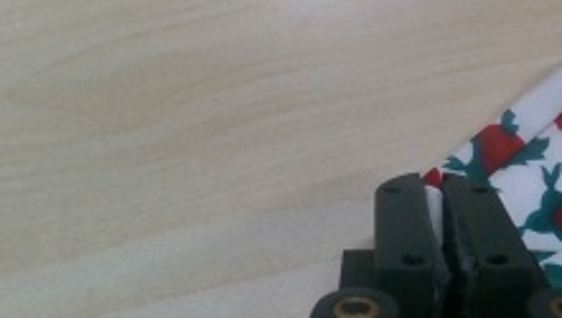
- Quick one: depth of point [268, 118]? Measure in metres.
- 0.131 metres
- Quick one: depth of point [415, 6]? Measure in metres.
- 0.149 metres
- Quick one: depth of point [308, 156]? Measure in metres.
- 0.125 metres
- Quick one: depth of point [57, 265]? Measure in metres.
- 0.115 metres
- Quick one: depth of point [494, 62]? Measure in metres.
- 0.138 metres
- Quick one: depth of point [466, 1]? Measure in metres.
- 0.149 metres
